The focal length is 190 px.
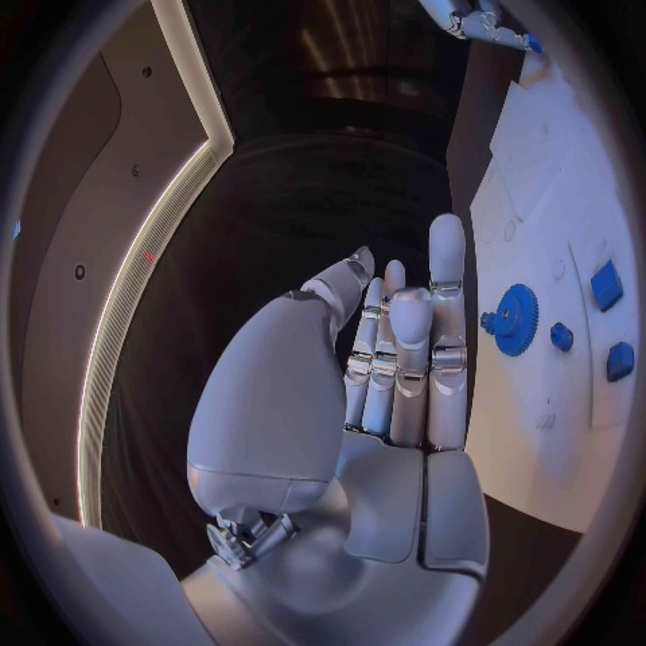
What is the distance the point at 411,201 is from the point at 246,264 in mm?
757

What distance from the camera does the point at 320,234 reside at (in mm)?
717

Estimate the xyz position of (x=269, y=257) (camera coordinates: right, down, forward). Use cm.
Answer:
(-23.5, -22.1, 72.9)

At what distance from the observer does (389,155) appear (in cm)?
79.7

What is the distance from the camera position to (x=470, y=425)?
0.592ft

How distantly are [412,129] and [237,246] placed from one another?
1.07 metres

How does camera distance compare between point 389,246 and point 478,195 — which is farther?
point 389,246

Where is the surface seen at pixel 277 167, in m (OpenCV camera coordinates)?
(-0.293, -0.760, 0.942)

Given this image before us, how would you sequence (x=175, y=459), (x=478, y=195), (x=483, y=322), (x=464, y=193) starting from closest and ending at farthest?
1. (x=483, y=322)
2. (x=478, y=195)
3. (x=464, y=193)
4. (x=175, y=459)

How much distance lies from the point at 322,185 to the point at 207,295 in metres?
0.69

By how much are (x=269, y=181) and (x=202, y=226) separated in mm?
478

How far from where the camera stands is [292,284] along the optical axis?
66.6cm

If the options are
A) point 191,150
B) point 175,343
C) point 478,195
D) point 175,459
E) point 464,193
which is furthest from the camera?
point 191,150

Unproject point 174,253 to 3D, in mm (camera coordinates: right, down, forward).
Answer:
(-993, -368, 925)

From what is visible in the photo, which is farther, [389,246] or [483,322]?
[389,246]

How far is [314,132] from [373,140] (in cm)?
42.7

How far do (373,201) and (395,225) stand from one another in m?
0.14

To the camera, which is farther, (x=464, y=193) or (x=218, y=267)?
(x=218, y=267)

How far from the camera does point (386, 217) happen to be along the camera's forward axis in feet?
2.26

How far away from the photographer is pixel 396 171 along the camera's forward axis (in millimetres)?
757

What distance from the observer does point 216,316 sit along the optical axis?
696 millimetres

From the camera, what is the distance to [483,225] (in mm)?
224

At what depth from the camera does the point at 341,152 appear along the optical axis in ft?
2.84
